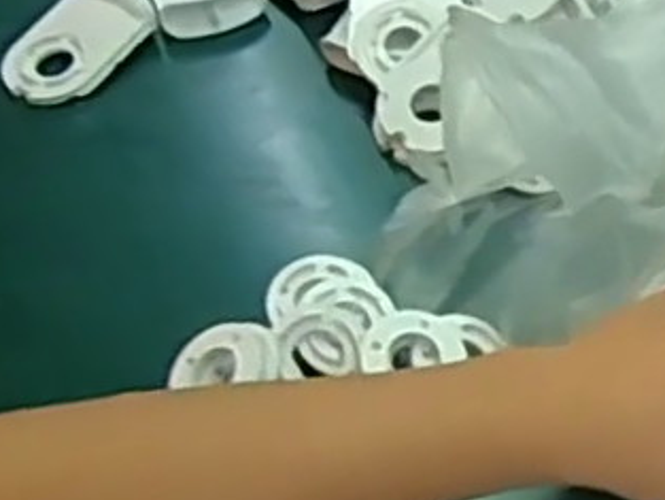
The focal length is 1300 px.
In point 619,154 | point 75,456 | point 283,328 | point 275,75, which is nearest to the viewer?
point 75,456

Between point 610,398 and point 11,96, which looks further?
point 11,96

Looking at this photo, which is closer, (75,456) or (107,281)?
(75,456)

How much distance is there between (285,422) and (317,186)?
22.1cm

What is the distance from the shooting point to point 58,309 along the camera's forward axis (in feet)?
1.979

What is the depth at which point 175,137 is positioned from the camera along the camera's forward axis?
0.680 metres

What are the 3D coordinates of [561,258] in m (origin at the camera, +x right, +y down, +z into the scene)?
(0.097, 0.004, 0.542)

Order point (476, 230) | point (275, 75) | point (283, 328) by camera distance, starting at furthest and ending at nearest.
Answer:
1. point (275, 75)
2. point (476, 230)
3. point (283, 328)

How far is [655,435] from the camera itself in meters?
0.452

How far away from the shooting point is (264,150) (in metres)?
0.665

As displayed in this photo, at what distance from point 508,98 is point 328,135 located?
190 millimetres

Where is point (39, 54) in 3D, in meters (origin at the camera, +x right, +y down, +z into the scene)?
(-0.155, -0.104, 0.721)

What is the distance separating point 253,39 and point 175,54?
4.4cm

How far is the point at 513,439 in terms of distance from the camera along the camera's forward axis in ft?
1.484

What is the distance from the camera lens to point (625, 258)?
1.756 feet

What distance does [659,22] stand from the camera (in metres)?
0.574

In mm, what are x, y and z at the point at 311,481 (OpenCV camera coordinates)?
(-7, 79, 445)

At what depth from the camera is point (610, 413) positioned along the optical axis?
0.453 metres

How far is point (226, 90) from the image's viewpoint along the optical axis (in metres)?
0.705

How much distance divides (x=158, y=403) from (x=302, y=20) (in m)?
0.347

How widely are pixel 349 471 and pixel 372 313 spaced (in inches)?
4.72

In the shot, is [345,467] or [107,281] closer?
[345,467]

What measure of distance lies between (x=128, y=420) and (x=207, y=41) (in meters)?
0.337
